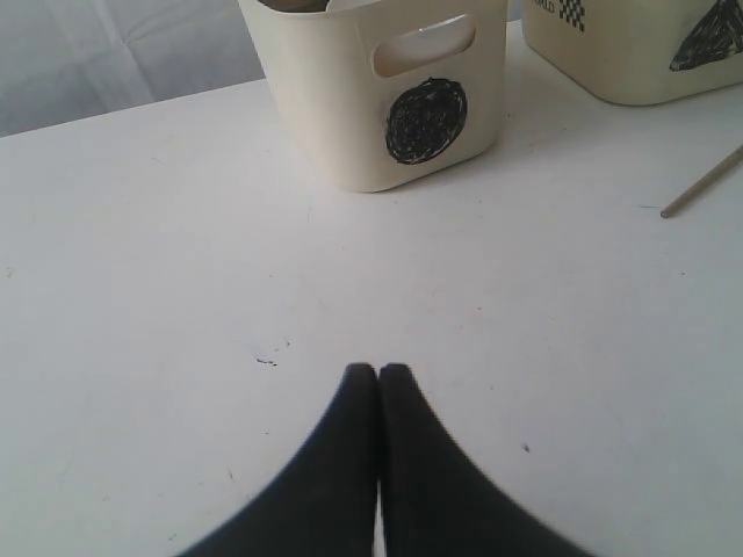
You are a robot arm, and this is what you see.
Does the black scribbled circle at (426, 118) have a width larger than 7 in? (Y/N)
N
